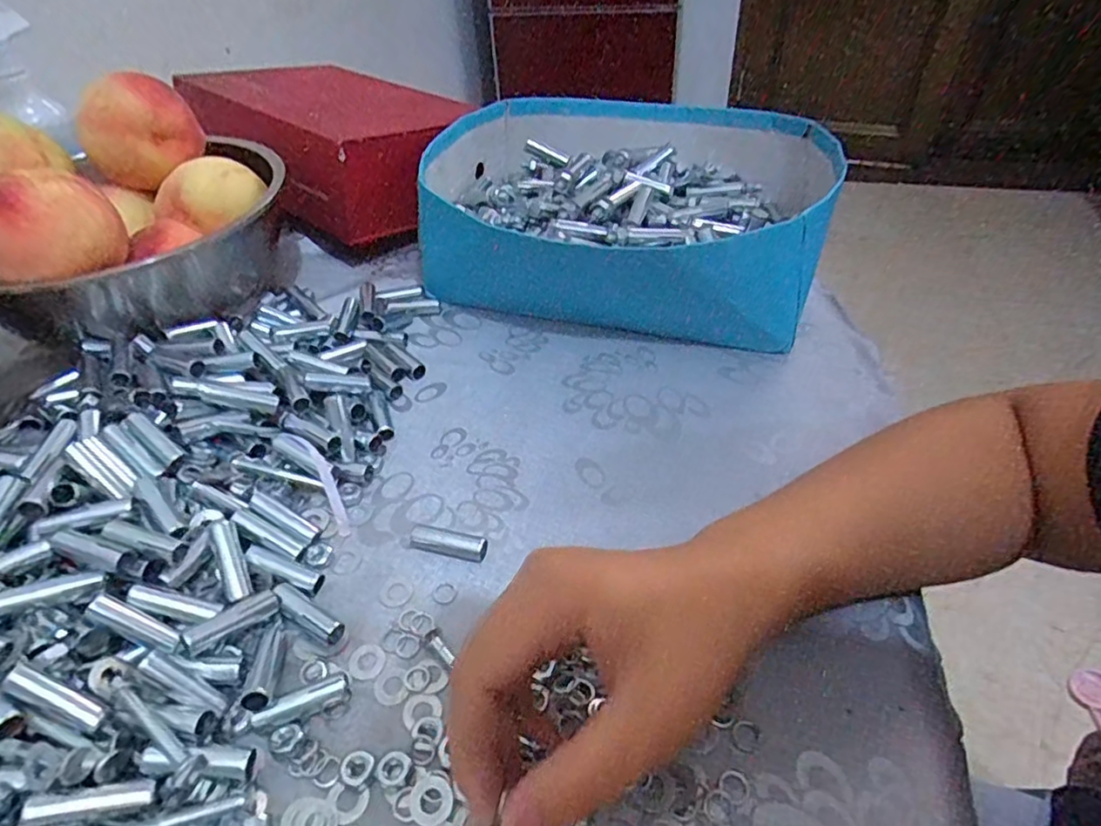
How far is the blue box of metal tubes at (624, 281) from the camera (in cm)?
50.5
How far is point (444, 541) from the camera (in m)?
0.32
